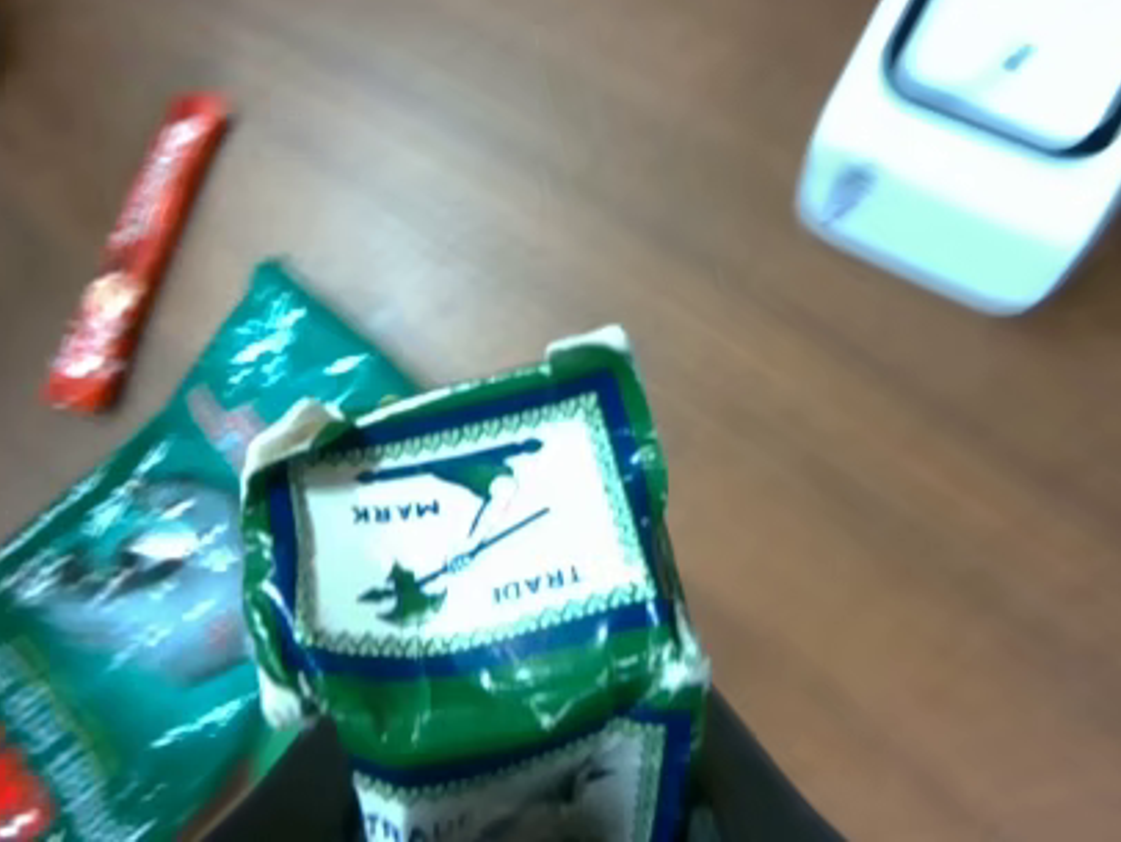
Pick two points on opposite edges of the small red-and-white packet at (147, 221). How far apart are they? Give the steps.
Actual size ≈ 15.5 cm
Opposite edges: (72, 409), (199, 94)
Size in the image = √((199 − 72)² + (409 − 94)²) = 340 px
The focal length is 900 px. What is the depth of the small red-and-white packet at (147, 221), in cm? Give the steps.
Depth = focal length × actual size ÷ size in the image = 900 × 15.5 ÷ 340 = 41.0 cm
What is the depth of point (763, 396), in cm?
33.0
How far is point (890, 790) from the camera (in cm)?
28.1
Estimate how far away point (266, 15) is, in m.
0.442
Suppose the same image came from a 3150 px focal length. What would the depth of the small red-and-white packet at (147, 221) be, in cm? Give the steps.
Depth = focal length × actual size ÷ size in the image = 3150 × 15.5 ÷ 340 = 143.6 cm
